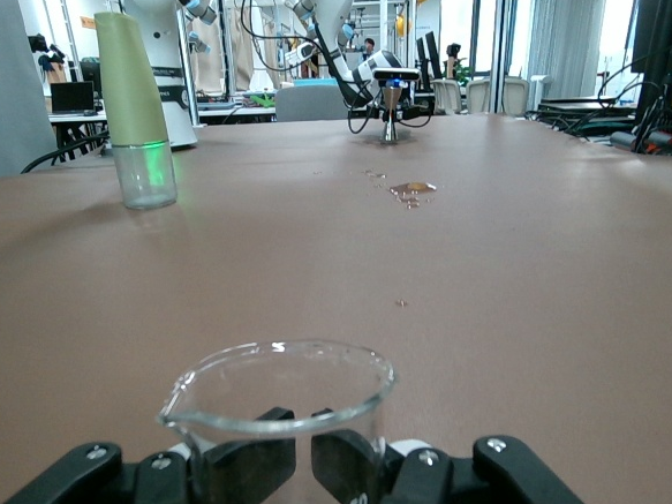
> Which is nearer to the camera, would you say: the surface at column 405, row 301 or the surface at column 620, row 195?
surface at column 405, row 301
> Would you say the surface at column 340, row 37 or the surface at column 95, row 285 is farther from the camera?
surface at column 340, row 37
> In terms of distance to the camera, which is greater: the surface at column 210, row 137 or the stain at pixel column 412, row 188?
surface at column 210, row 137
